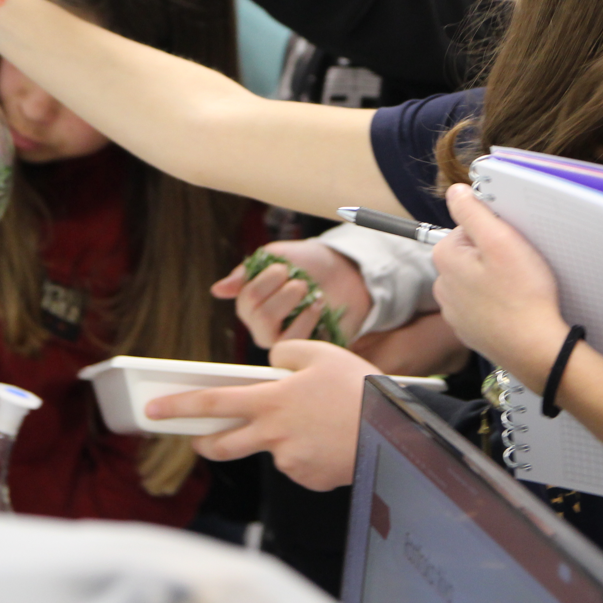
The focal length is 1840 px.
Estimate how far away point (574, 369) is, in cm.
107.0
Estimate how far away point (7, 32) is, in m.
1.495
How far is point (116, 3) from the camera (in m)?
1.672
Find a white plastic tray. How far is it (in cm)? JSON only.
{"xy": [170, 379], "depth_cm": 135.7}
